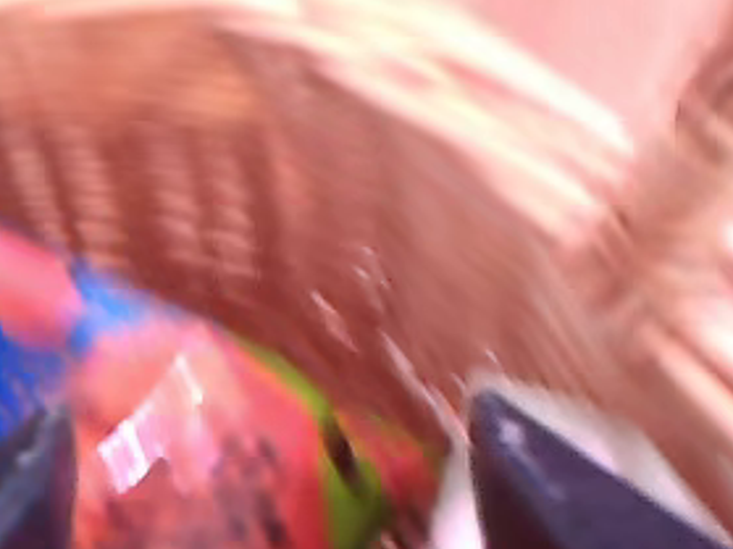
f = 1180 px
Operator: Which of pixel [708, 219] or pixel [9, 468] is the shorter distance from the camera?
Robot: Depth-wise, of pixel [708, 219] and pixel [9, 468], the nearer is pixel [9, 468].
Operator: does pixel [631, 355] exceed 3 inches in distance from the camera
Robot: yep
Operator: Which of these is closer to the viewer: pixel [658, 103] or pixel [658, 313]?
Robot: Between pixel [658, 103] and pixel [658, 313], the one that comes first in depth is pixel [658, 313].
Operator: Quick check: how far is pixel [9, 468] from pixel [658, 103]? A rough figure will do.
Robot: The segment joining pixel [9, 468] and pixel [658, 103] has a length of 10 inches.
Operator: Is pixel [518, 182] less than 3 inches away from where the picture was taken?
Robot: nope
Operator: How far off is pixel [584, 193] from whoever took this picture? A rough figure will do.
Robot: The estimated depth of pixel [584, 193] from the camera is 7 inches.
